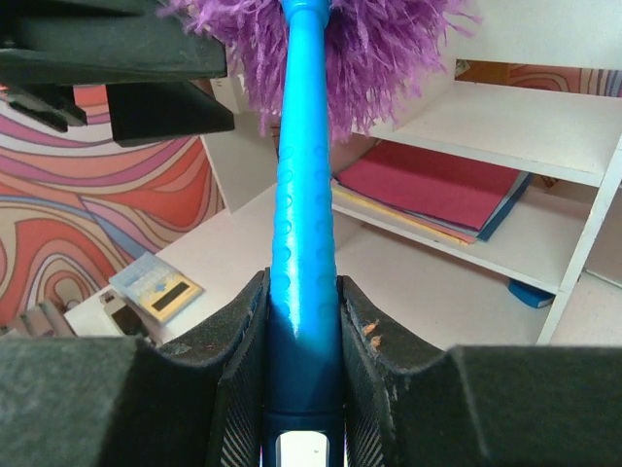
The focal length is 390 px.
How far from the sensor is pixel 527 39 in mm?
377

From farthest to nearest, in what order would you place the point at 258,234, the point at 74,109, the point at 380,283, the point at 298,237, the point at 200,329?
the point at 258,234 → the point at 380,283 → the point at 74,109 → the point at 298,237 → the point at 200,329

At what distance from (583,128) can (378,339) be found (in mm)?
361

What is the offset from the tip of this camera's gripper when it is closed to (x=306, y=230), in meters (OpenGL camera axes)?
(0.001, 0.020, 0.028)

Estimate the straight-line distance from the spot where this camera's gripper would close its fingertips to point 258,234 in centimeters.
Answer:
55.9

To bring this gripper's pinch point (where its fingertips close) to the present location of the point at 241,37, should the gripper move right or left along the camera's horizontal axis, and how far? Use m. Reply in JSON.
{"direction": "left", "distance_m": 0.029}

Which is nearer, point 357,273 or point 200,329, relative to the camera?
point 200,329

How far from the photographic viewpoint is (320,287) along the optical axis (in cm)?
11.5

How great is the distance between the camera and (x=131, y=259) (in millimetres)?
742

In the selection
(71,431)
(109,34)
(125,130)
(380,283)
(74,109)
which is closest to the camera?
(71,431)

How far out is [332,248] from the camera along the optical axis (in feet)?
0.41

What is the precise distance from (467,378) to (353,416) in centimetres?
5.9

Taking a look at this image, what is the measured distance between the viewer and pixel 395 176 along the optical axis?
53.1 cm

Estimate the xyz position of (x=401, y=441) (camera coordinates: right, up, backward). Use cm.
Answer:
(1.3, -2.9, -5.5)

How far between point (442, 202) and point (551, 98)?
0.504 ft

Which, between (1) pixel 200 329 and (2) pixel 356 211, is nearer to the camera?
(1) pixel 200 329

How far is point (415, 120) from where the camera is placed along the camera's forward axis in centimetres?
40.0

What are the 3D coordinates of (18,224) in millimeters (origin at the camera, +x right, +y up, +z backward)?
(-448, 21, -586)

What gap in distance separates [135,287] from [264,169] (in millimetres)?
335

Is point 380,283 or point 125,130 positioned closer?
point 125,130

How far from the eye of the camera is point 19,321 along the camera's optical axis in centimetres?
62.2

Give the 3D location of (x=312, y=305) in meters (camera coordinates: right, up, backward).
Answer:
(0.001, -0.020, -0.111)

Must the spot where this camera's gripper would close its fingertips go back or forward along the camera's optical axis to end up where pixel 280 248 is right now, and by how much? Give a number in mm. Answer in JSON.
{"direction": "back", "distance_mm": 28}

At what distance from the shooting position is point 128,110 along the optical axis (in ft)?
0.79

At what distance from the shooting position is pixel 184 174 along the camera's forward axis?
75.6cm

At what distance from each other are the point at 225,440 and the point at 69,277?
72.8 cm

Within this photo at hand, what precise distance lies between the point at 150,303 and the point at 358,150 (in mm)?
393
